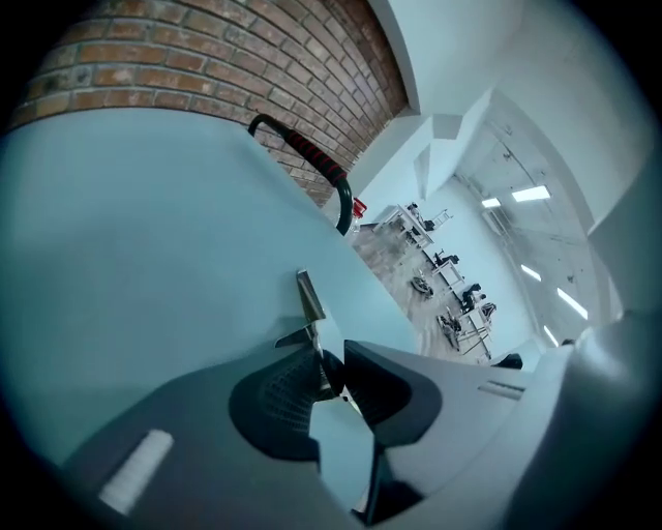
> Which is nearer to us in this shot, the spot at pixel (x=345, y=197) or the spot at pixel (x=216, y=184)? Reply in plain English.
In the comparison between the spot at pixel (x=345, y=197) and the spot at pixel (x=216, y=184), the closer to the camera is the spot at pixel (x=216, y=184).
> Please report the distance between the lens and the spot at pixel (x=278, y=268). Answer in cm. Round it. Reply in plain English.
The picture puts the spot at pixel (x=278, y=268) at a depth of 16 centimetres.
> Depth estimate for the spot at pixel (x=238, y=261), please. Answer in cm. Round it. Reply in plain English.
The spot at pixel (x=238, y=261) has a depth from the camera of 13 centimetres.
